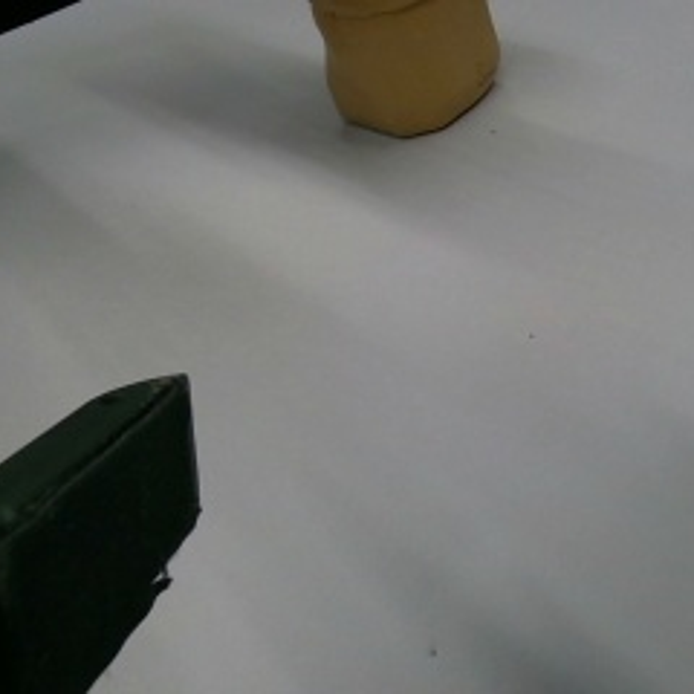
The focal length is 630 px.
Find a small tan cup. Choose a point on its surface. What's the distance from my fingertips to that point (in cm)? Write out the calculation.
Where the fingertips would meet: at (488, 383), depth ≈ 11.2 cm
Small tan cup: at (412, 50), depth ≈ 26.3 cm
Ahead = object depth − fingertip depth = 26.3 − 11.2 = 15.1 cm
Right of the fingertips ≈ -2.0 cm
Down from the fingertips ≈ -13.1 cm
Straight-line distance = √(ahead² + right² + down²) = √(15.1² + (-2.0)² + (-13.1)²) = 20.1 cm
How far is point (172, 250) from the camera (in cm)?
26.7
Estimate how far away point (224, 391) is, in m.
0.210
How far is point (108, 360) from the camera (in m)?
0.228
